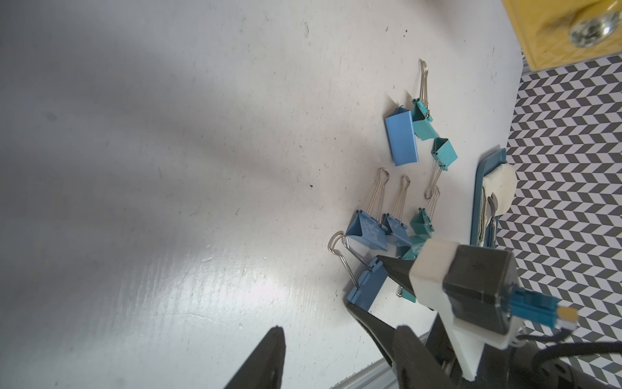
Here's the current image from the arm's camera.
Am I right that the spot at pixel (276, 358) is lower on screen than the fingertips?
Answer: Yes.
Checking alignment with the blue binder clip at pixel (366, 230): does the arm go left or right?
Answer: Right.
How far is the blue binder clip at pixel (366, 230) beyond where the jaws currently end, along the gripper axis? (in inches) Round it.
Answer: 5 in.
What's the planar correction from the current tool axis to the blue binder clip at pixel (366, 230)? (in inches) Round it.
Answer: Right 1 in / down 1 in.
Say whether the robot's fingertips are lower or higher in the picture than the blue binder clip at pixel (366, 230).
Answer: Lower.
